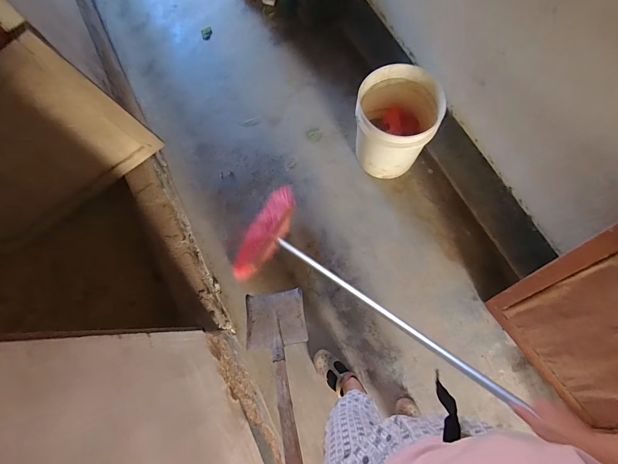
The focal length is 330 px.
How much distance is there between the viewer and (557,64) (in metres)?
0.757

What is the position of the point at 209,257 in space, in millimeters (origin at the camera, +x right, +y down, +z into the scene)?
(-428, 109, 1449)

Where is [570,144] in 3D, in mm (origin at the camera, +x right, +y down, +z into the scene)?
(688, -230, 835)

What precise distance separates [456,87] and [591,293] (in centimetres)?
75.6

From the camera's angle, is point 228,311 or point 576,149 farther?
point 228,311

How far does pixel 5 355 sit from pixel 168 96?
5.263 ft

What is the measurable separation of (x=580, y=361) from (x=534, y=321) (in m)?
0.156

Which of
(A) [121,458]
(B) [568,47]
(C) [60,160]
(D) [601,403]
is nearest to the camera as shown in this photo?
(A) [121,458]

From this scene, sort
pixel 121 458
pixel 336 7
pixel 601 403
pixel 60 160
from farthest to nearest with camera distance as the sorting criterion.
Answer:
pixel 336 7 → pixel 60 160 → pixel 601 403 → pixel 121 458

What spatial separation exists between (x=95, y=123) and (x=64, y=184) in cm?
34.5

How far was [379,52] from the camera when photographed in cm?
151.7

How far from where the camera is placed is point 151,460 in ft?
1.704

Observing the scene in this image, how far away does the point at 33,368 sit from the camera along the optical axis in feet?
1.342

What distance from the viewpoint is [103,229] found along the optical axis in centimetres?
145.2

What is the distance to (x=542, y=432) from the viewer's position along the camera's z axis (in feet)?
1.793

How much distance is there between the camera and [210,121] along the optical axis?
5.448ft

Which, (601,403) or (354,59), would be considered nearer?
(601,403)

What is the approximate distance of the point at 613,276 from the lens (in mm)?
775

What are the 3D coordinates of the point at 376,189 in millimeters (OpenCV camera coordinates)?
(309, -195, 1479)

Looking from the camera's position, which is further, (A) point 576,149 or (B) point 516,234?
(B) point 516,234

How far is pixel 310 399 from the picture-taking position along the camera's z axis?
1246mm

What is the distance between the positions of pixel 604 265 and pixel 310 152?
1131 mm

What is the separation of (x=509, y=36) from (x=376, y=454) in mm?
1033
